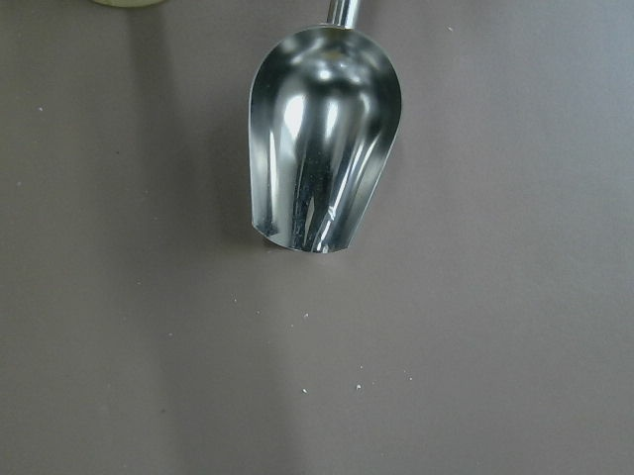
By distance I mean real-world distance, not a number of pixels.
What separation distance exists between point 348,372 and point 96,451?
0.200 m

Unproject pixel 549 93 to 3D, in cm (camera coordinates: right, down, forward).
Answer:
(16.3, -10.1, 32.2)

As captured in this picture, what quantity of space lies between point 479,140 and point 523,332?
0.142 meters

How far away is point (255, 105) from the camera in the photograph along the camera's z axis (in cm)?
29.5

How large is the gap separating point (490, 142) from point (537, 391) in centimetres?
18.2

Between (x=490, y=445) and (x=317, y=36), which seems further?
(x=490, y=445)

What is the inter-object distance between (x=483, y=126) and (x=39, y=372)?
37.5cm

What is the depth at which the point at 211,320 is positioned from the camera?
0.338 metres

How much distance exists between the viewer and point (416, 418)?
1.099ft

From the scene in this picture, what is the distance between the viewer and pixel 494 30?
32.2 centimetres

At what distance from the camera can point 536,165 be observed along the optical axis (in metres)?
0.325

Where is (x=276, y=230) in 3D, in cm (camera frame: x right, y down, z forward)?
(-2.9, -0.4, 31.9)

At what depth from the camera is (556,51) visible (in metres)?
0.321

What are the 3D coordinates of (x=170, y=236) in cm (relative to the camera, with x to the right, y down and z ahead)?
(-10.8, 0.0, 33.6)

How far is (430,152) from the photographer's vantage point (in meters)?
0.327

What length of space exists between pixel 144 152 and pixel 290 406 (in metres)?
0.215

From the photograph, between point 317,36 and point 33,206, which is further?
point 33,206

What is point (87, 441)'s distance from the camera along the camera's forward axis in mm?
345

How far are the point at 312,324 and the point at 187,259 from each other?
10.3 centimetres

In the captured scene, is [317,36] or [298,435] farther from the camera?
[298,435]

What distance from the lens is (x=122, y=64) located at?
333mm
